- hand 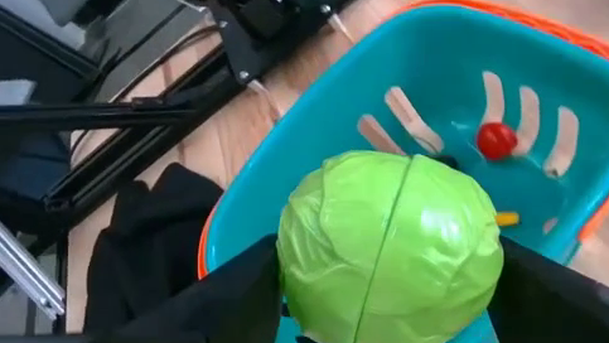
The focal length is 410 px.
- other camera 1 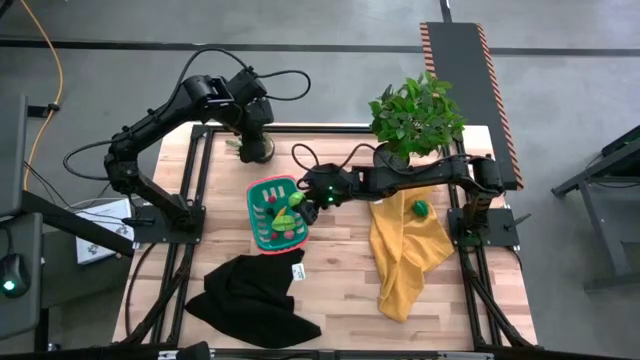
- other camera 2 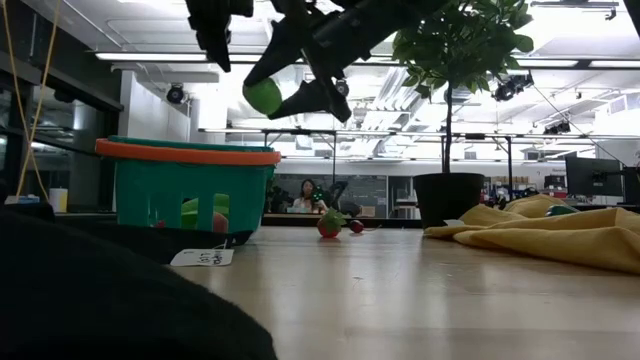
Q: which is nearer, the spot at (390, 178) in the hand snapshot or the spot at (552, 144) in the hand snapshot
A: the spot at (390, 178) in the hand snapshot
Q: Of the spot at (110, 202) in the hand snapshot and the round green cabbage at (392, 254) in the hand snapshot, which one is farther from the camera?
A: the spot at (110, 202) in the hand snapshot
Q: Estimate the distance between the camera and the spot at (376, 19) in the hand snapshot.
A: approx. 39.9 cm
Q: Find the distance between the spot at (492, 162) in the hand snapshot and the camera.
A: approx. 26.8 cm
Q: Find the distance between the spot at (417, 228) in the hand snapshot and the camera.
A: approx. 7.9 cm
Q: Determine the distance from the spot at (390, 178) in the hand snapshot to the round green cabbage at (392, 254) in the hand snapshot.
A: approx. 1.7 cm
